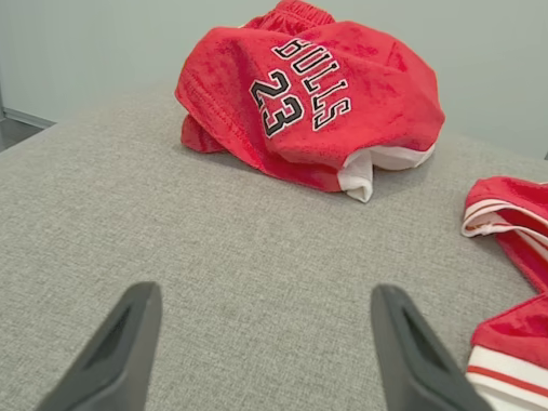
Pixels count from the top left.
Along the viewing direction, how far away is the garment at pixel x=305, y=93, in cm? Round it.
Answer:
33cm
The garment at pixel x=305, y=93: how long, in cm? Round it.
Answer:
17cm
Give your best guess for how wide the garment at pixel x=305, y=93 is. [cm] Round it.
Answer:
12cm
